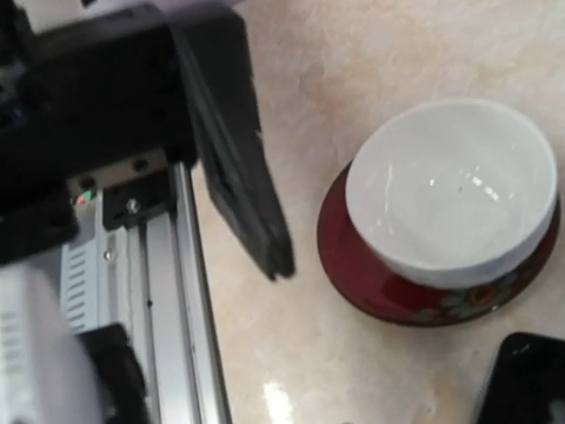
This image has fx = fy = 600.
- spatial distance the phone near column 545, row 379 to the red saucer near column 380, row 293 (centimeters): 10.9
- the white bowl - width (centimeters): 11.7
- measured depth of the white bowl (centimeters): 37.5
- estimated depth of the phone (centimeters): 29.1
